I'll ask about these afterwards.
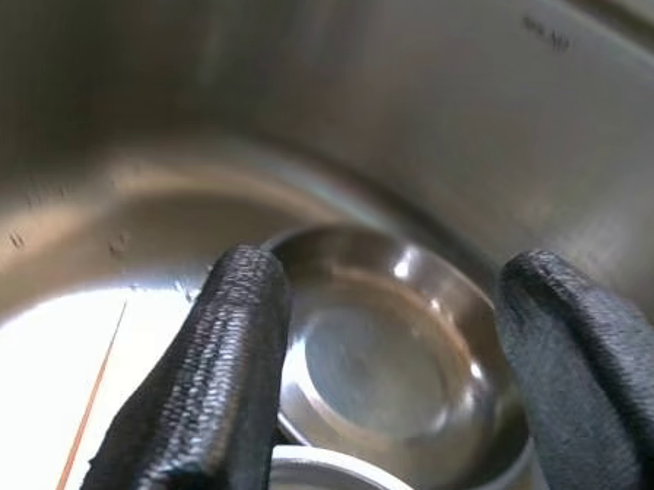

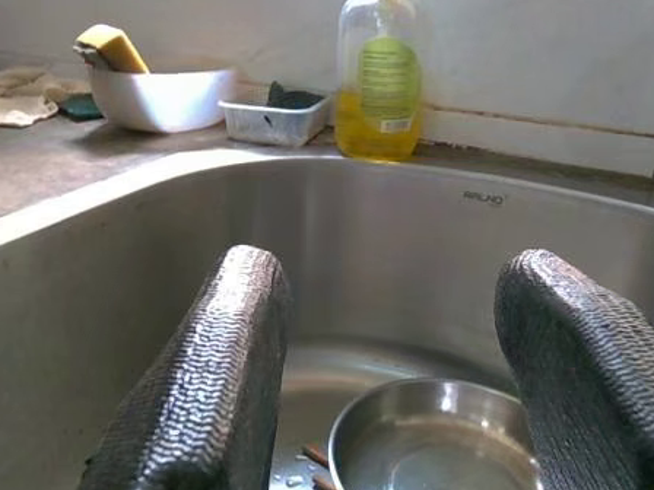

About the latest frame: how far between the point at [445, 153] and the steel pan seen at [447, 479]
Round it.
around 25 centimeters
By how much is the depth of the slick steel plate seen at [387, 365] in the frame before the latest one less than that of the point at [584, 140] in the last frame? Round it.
10 centimeters
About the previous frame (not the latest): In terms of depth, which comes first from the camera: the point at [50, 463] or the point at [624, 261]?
the point at [50, 463]
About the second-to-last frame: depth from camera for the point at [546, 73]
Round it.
around 33 centimeters
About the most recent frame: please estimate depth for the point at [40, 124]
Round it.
around 55 centimeters
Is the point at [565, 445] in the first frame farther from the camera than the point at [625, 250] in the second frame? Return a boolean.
false
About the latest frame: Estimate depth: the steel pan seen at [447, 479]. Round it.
around 43 centimeters
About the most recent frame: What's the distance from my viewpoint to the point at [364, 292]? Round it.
around 51 centimeters
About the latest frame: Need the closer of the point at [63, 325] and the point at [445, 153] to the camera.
the point at [63, 325]
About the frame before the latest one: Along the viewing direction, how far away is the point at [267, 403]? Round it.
around 8 centimeters
